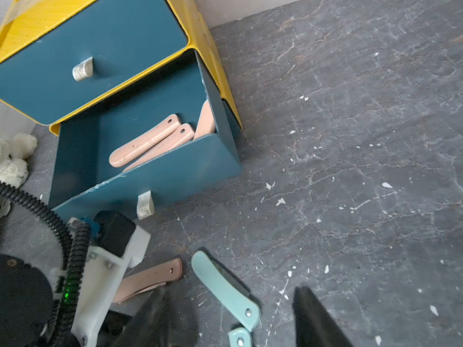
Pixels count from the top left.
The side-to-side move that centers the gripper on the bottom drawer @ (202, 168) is 0.031 m to the left.
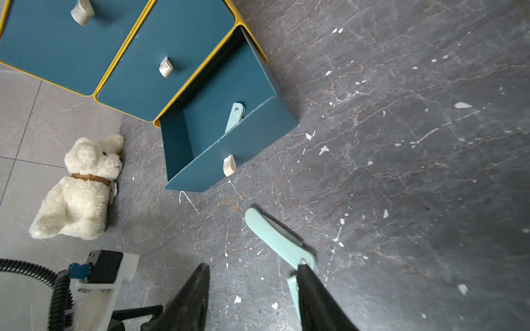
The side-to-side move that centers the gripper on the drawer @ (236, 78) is 0.034 m to the left.
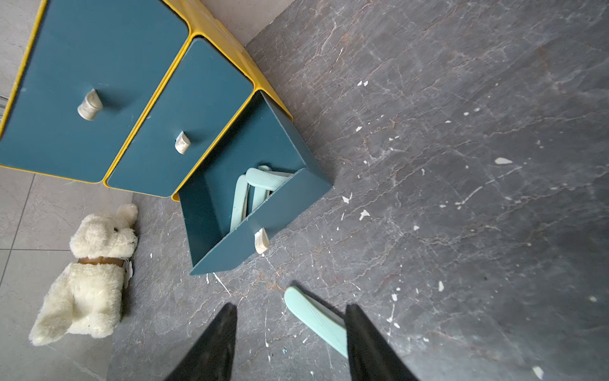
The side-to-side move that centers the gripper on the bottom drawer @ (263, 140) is 0.047 m to the left.
